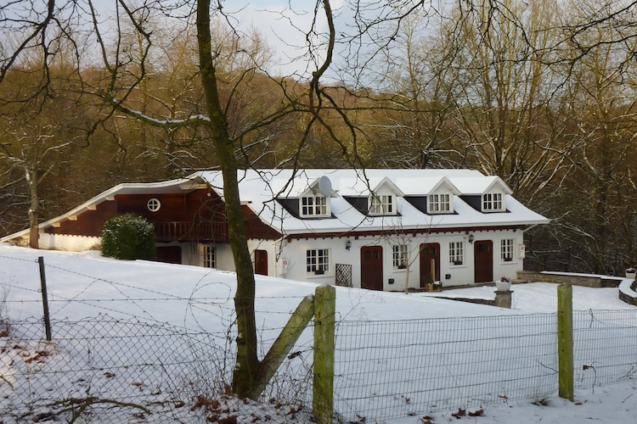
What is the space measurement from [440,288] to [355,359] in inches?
851

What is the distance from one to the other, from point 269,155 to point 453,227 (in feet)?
38.7

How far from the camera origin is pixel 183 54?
3688 centimetres

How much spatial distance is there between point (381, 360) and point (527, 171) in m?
32.4

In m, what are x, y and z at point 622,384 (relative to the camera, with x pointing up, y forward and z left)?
(-2.09, 8.61, -3.67)

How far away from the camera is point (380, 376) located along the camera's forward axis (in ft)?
27.4

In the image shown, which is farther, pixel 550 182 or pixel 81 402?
pixel 550 182

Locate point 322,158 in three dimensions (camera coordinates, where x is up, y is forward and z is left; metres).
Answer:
(3.11, 41.09, -0.22)

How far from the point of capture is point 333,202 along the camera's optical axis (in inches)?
1192

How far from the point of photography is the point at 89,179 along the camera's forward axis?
39.2 meters

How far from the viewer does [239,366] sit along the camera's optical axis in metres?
6.32

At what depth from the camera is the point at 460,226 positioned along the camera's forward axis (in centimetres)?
3186

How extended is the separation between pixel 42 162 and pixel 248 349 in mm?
35702

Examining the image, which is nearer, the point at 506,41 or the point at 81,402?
the point at 81,402

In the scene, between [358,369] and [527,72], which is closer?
[358,369]

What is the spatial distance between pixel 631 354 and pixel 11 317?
9.08 meters

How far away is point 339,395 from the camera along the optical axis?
692 centimetres

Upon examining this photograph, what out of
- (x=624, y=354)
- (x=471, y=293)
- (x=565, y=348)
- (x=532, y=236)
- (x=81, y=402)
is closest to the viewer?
(x=81, y=402)

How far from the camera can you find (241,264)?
6.37 m

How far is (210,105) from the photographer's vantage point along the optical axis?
6.30 metres

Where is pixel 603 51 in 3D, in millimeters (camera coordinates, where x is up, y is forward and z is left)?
(8033, 35594, -14221)

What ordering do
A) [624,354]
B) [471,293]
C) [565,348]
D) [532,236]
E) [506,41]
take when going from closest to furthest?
[565,348], [624,354], [471,293], [506,41], [532,236]

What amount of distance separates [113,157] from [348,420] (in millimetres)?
32779
